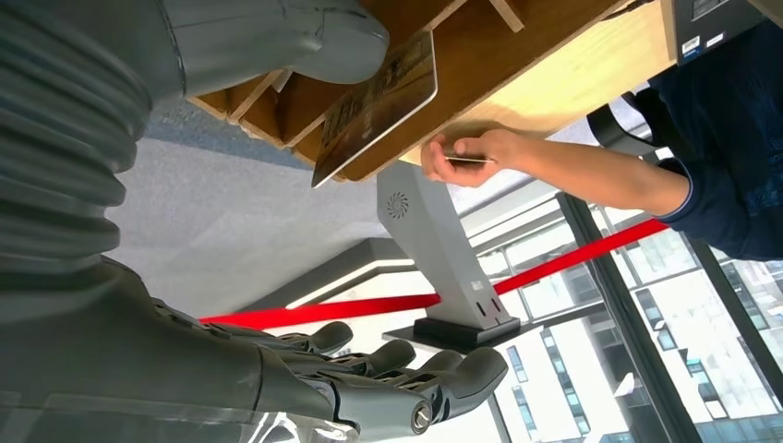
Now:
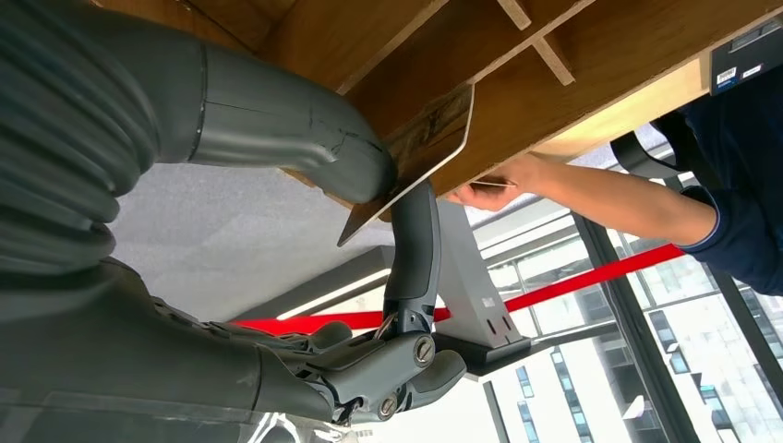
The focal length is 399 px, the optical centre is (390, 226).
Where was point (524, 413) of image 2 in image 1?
[519, 397]
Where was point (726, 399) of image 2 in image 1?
[712, 371]
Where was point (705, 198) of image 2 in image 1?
[679, 169]
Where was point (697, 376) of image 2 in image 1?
[684, 351]
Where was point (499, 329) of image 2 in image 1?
[489, 312]
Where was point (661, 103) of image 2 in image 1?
[633, 75]
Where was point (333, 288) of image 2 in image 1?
[325, 282]
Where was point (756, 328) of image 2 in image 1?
[738, 301]
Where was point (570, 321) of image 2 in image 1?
[559, 304]
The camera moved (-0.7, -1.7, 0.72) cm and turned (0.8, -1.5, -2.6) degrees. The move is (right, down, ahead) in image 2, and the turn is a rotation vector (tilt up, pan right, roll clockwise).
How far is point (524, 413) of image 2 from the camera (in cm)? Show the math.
Same point in image 1: (519, 397)
Lens distortion: small
Without the rotation = (519, 397) rotated by (-0.8, 1.5, 2.6) degrees = (523, 411)
Parallax in y = 411 - 413 = -2 px, too small to triangulate
Depth: about 378.5 cm
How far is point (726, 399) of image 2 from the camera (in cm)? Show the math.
Same point in image 1: (712, 371)
Lens distortion: small
Without the rotation = (712, 371) rotated by (-0.8, 1.5, 2.6) degrees = (724, 396)
Parallax in y = 396 - 399 = -3 px, too small to triangulate
Depth: about 286.2 cm
